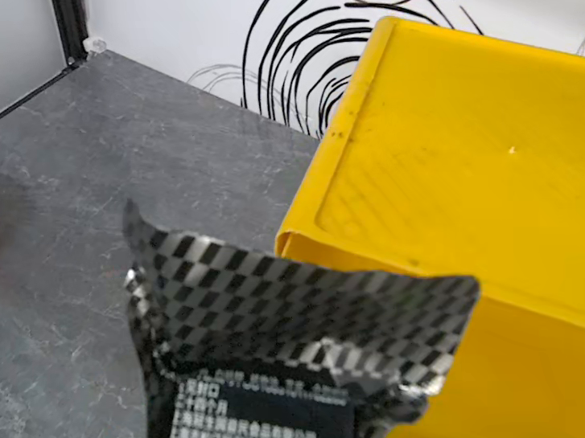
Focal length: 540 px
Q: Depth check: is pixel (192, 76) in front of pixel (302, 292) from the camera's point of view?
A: No
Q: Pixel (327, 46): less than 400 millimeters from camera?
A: No
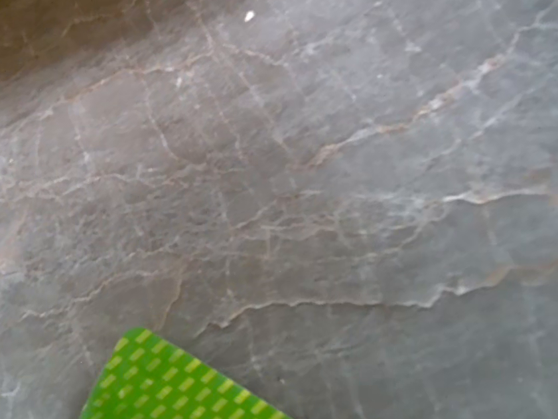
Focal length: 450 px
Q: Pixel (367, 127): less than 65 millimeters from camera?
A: No
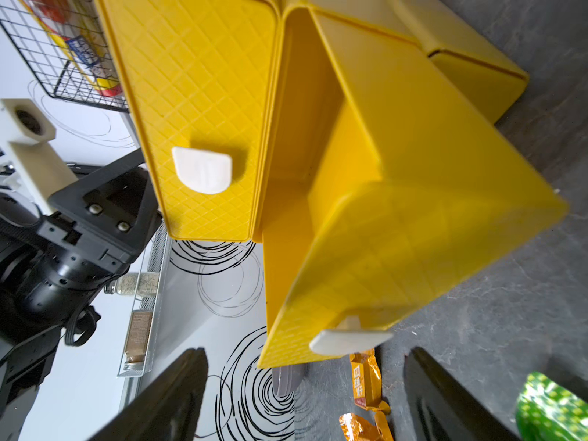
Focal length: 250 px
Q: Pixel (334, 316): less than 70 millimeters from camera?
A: No
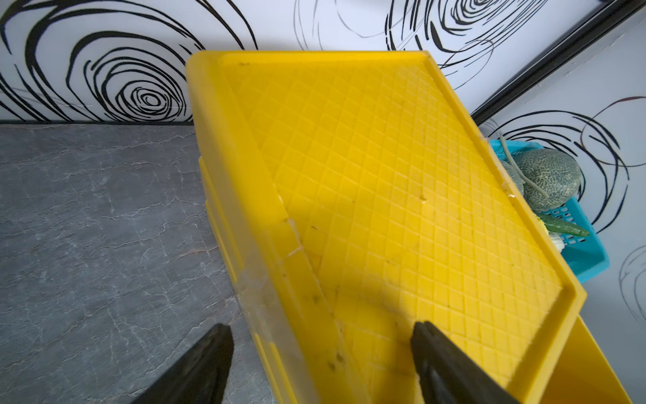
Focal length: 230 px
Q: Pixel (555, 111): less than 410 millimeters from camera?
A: No
